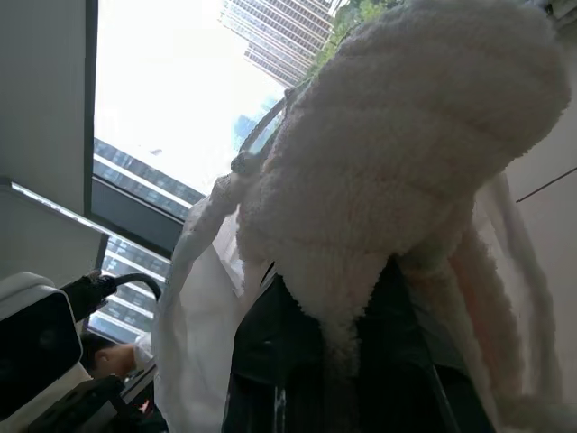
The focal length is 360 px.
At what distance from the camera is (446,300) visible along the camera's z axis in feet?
0.250

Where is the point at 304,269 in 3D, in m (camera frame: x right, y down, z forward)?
(0.003, 0.009, 0.062)

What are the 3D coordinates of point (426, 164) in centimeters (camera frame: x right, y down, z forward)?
(2.5, -0.9, 6.3)

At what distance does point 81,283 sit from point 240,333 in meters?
0.141

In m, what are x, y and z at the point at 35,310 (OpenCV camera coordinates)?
(-0.097, 0.036, 0.137)

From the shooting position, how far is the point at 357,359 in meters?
0.059

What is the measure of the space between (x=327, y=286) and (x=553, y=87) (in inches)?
2.12

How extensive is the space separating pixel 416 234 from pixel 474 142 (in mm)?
20

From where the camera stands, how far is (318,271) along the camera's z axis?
0.061 m

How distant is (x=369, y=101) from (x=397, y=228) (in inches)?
0.94

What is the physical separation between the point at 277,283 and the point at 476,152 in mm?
43

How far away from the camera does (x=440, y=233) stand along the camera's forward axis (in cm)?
6.8

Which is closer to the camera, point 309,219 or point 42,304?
point 309,219

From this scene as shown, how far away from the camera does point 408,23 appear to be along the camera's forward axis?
0.219 ft

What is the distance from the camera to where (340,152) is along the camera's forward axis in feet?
0.210

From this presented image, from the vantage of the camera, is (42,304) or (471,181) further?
(42,304)

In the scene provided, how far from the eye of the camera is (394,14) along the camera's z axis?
0.070m

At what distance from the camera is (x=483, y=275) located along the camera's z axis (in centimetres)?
9.5

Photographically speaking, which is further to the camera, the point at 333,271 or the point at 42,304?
the point at 42,304

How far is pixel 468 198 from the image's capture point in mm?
67
